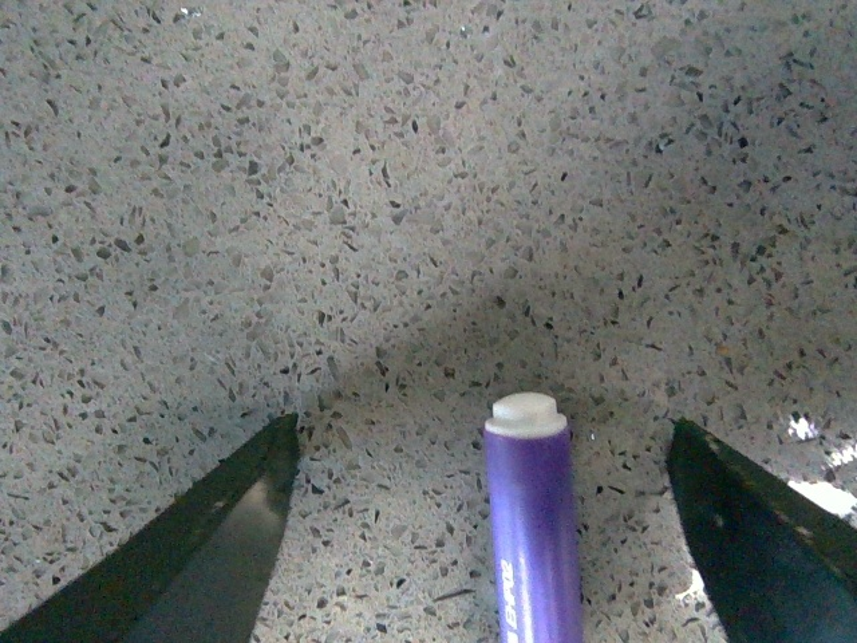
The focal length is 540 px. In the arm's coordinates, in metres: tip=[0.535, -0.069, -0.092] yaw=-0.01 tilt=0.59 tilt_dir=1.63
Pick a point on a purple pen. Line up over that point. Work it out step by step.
Purple pen: at (528, 445)
Where the gripper would land: (474, 441)
Offset right in the picture ≈ 0.008 m
Offset up in the picture ≈ 0.001 m
Picture right, in the arm's axes = (cos(yaw), sin(yaw)) = (cos(-0.01), sin(-0.01)) = (1.000, -0.010)
Picture up, in the arm's axes = (-sin(yaw), cos(yaw)) = (0.010, 1.000)
Move = offset right × picture right + offset up × picture up = 0.008 × (1.000, -0.010) + 0.001 × (0.010, 1.000) = (0.008, 0.001) m
Goal = tip + move = (0.535, -0.069) + (0.008, 0.001) = (0.543, -0.068) m
Length of the move = √(0.008² + 0.001²) = 0.008 m
Lined up before moving (within 0.02 m)? 0.008 < 0.02, so yes
